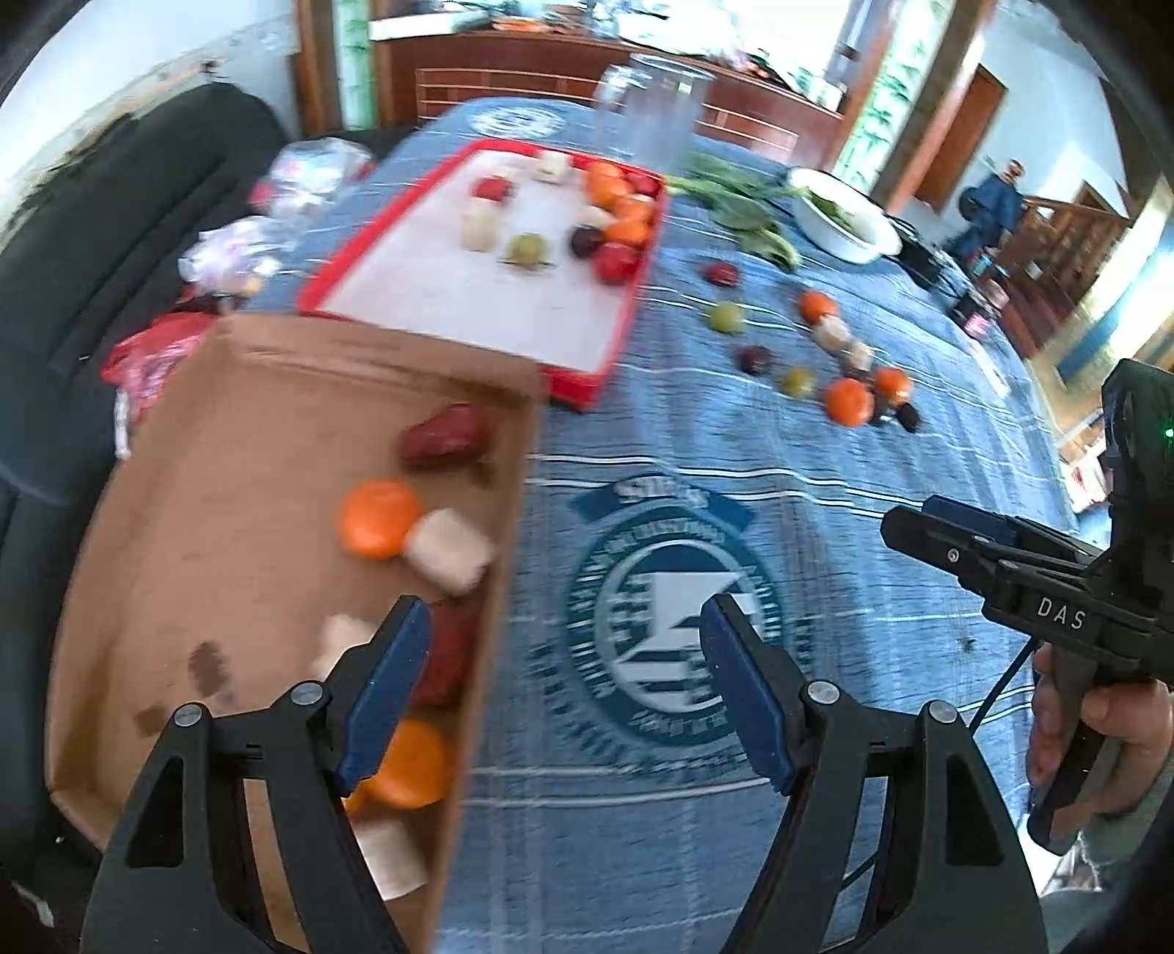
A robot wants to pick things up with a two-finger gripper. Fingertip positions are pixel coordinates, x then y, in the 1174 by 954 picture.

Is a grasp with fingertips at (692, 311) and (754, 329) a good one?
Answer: Yes

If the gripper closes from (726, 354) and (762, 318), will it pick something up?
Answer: No

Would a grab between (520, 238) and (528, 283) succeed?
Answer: Yes

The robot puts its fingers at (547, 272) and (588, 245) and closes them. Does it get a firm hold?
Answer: No

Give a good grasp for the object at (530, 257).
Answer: [[479, 259], [569, 261]]

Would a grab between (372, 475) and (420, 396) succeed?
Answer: No

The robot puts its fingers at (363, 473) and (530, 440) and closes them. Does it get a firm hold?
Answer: No

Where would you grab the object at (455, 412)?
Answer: [[421, 409], [481, 504]]

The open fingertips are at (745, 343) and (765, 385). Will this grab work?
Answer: Yes

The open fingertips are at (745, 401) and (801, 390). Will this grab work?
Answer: No

